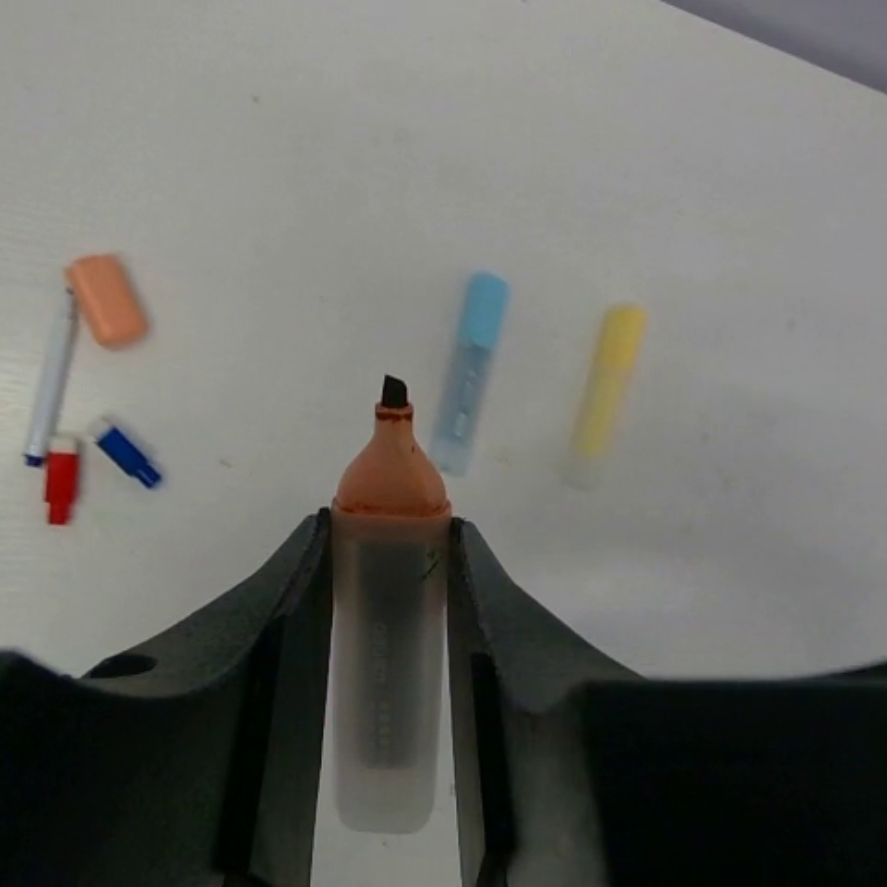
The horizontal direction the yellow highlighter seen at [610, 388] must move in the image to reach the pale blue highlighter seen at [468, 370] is left.
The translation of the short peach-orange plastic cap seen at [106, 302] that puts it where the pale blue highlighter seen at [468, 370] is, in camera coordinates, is 17 cm to the right, 2 cm down and 8 cm forward.
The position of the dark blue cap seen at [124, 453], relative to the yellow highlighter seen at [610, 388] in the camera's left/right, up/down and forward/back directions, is 26 cm to the left, 4 cm down and 12 cm back.
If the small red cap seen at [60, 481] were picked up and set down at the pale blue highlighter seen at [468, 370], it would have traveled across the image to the right.
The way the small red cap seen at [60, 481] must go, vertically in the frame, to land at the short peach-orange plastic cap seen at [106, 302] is up.
